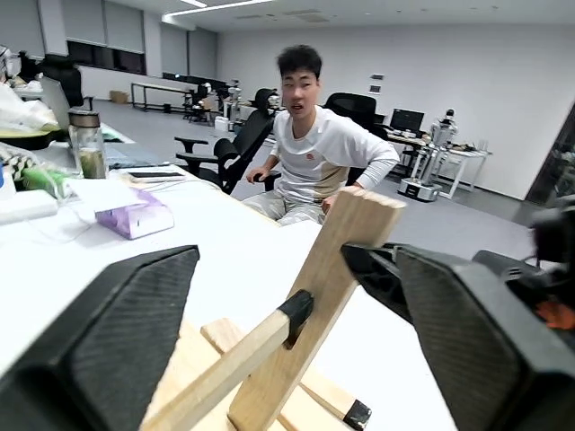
range to pixel <245, 338> (centimeters) = 14
range to the thin pale wooden crossbar at pixel <228, 367> (centimeters) = 13
range to pixel <312, 258> (centimeters) = 18
